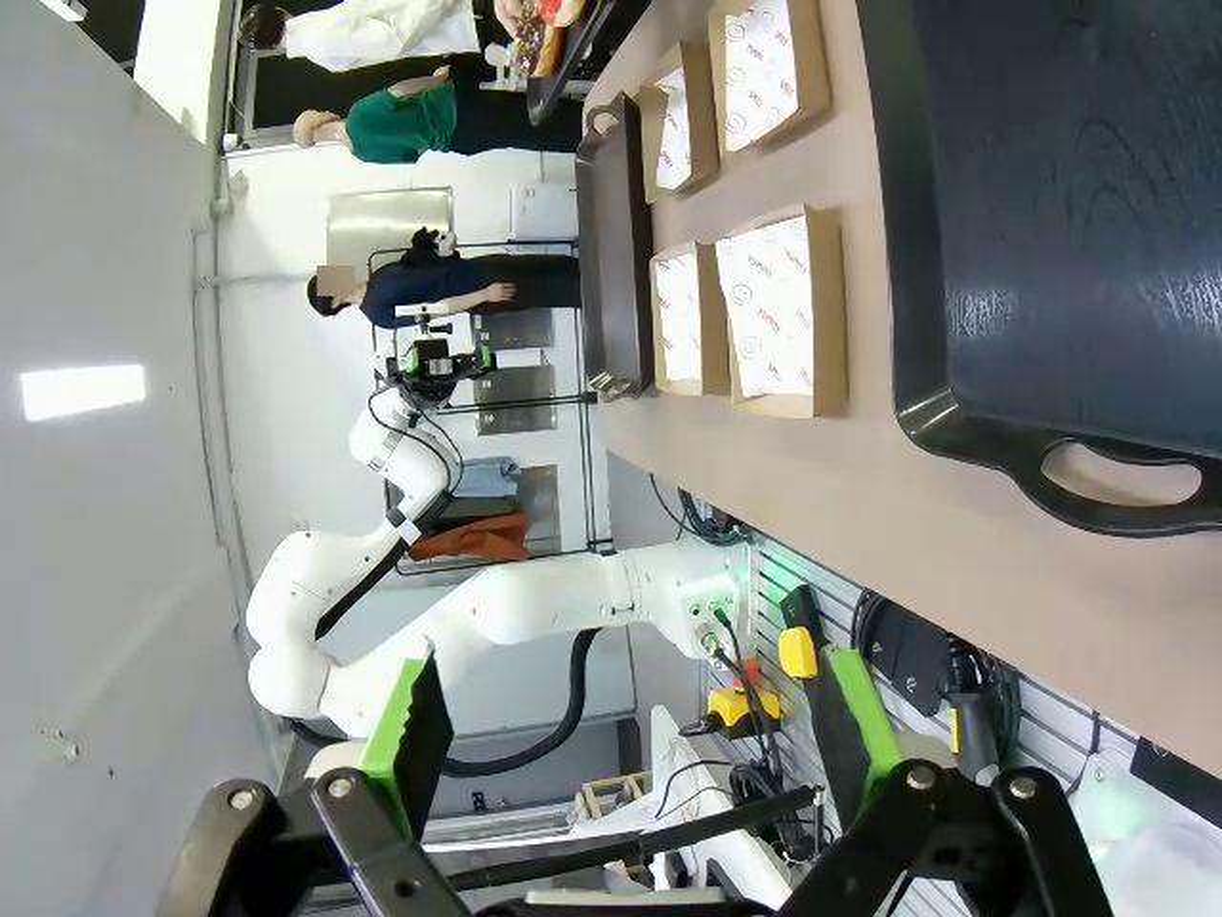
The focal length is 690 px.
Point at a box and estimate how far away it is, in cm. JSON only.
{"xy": [707, 348], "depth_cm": 64.3}
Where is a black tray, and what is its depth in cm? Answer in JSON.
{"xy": [1051, 132], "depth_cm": 24.2}
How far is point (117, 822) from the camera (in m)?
1.819
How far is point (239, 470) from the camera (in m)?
3.989
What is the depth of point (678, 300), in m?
0.682
